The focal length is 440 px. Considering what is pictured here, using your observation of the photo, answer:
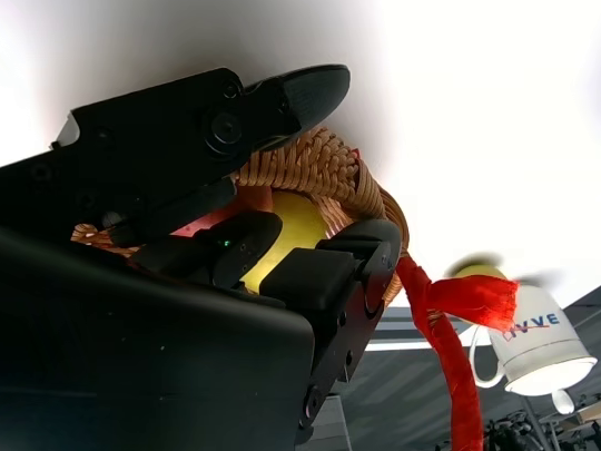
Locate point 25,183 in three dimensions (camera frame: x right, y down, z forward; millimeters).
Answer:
(-45, -7, 73)

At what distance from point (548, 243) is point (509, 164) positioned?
14.9 cm

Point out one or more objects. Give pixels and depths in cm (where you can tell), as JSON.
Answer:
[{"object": "yellow-green apple", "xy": [294, 229]}, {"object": "white lidded mug", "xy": [533, 335], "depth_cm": 42.2}, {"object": "woven wicker basket", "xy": [311, 168], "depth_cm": 14.5}]

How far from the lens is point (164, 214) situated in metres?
0.09

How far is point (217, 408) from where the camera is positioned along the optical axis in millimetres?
71

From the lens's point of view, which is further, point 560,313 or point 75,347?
point 560,313

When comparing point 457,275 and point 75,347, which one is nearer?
point 75,347

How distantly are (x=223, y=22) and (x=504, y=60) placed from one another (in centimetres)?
15.0

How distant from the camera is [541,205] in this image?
0.35 m

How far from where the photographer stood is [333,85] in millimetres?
114

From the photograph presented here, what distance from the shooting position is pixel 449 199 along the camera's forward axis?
322mm

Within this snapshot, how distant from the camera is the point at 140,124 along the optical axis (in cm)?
8.4

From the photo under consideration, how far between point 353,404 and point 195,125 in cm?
314.4

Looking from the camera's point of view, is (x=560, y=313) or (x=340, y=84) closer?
(x=340, y=84)

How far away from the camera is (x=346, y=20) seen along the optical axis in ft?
0.65

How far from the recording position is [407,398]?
3.06 metres

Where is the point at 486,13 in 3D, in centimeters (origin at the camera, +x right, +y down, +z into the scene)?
(9.1, -10.3, 20.8)

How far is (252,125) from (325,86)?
2.6cm
